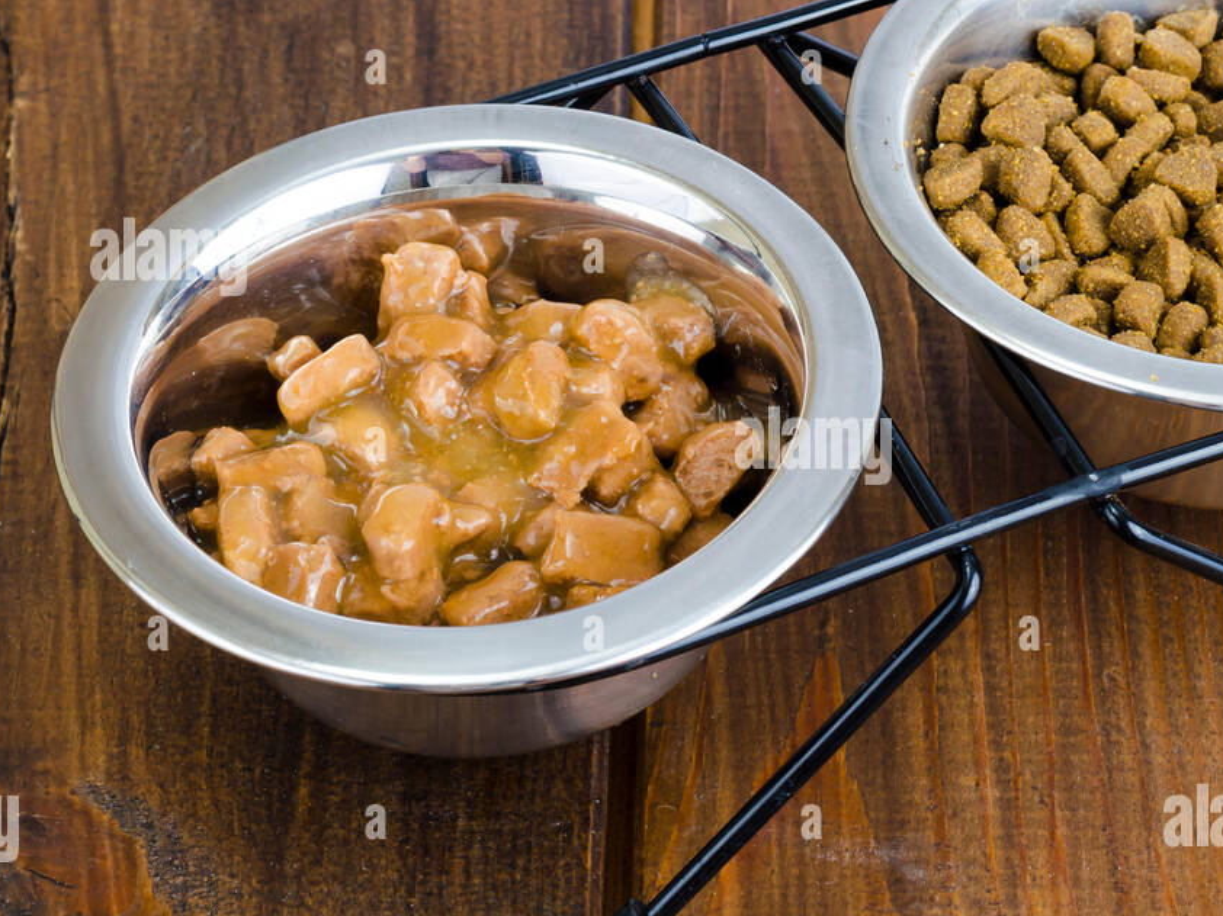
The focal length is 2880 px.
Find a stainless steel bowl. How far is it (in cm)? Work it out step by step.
Pixel: (314, 282)
Edges: (53, 423), (875, 389)
Size in the image = sqrt((875 - 53)**2 + (423 - 389)**2) = 823 px
Real size ~ 16.5 cm
Depth = focal length * real size / size in the image = 2880 * 16.5 / 823 = 57.7 cm
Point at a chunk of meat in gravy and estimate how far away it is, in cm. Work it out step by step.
Pixel: (600, 549)
Edges: (546, 548), (661, 550)
Size in the image = sqrt((661 - 546)**2 + (550 - 548)**2) = 115 px
Real size ~ 2.3 cm
Depth = focal length * real size / size in the image = 2880 * 2.3 / 115 = 57.6 cm
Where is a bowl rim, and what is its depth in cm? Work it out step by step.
Pixel: (465, 648)
Edges: (63, 484), (878, 365)
Size in the image = sqrt((878 - 63)**2 + (484 - 365)**2) = 824 px
Real size ~ 15.7 cm
Depth = focal length * real size / size in the image = 2880 * 15.7 / 824 = 54.9 cm
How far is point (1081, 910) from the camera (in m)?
0.603
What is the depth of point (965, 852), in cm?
60.9
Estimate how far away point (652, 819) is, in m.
0.611
